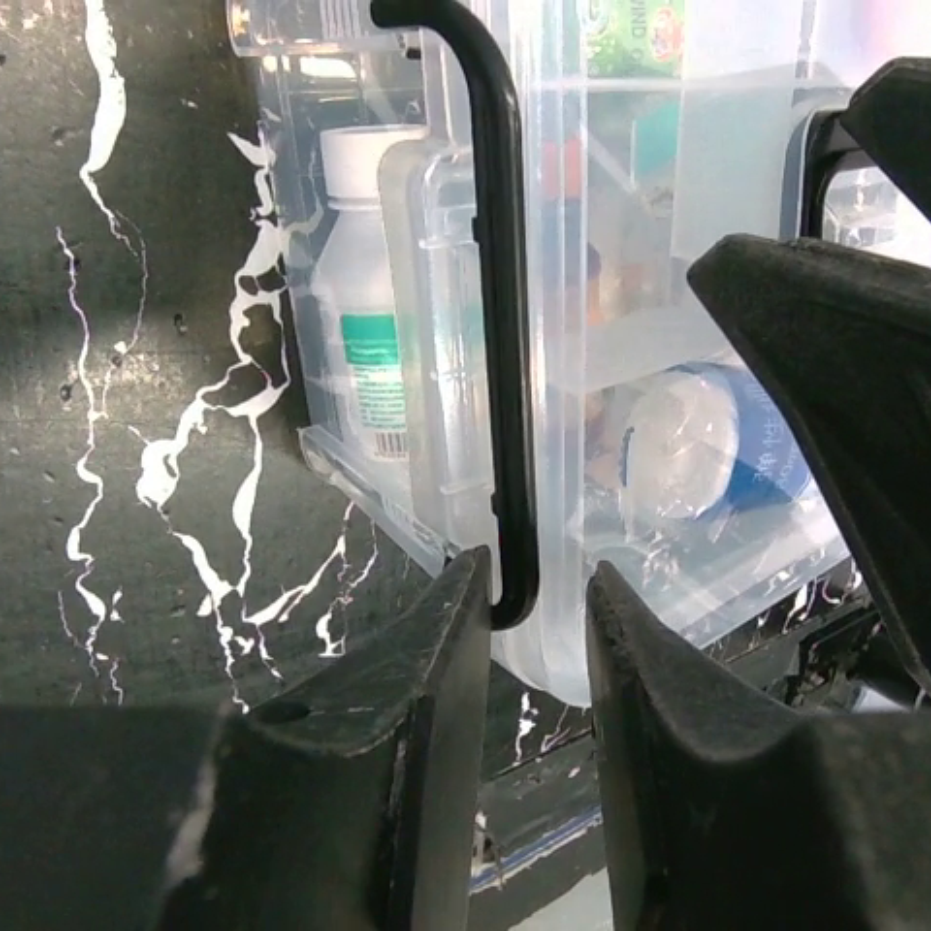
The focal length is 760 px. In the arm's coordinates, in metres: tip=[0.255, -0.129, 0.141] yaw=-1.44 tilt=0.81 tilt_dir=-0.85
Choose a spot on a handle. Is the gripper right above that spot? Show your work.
Handle: pixel (493, 96)
Spot straight below the gripper: (537, 567)
Error right in the image ≈ -0.008 m
Error up in the image ≈ 0.083 m
Image right, in the arm's axes = (cos(yaw), sin(yaw)) = (cos(-1.44), sin(-1.44)) = (0.130, -0.991)
Image up, in the arm's axes = (-sin(yaw), cos(yaw)) = (0.991, 0.130)
Move = error right × image right + error up × image up = -0.008 × (0.130, -0.991) + 0.083 × (0.991, 0.130) = (0.081, 0.019) m
New position = tip + move = (0.255, -0.129) + (0.081, 0.019) = (0.336, -0.110) m
Length of the move = √(0.081² + 0.019²) = 0.083 m
Lined up (within 0.02 m)? 0.083 ≥ 0.02, so no
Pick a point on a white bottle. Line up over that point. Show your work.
White bottle: pixel (352, 286)
Spot straight below the gripper: (537, 567)
Error right in the image ≈ 0.012 m (measured parallel to the ground, though from here the point appears left of the landing spot)
Error up in the image ≈ 0.038 m
Image right, in the arm's axes = (cos(yaw), sin(yaw)) = (cos(-1.44), sin(-1.44)) = (0.130, -0.991)
Image up, in the arm's axes = (-sin(yaw), cos(yaw)) = (0.991, 0.130)
Move = error right × image right + error up × image up = 0.012 × (0.130, -0.991) + 0.038 × (0.991, 0.130) = (0.039, -0.007) m
New position = tip + move = (0.255, -0.129) + (0.039, -0.007) = (0.294, -0.136) m
Length of the move = √(0.039² + (-0.007)²) = 0.040 m
Already lined up (within 0.02 m)? 0.040 ≥ 0.02, so no
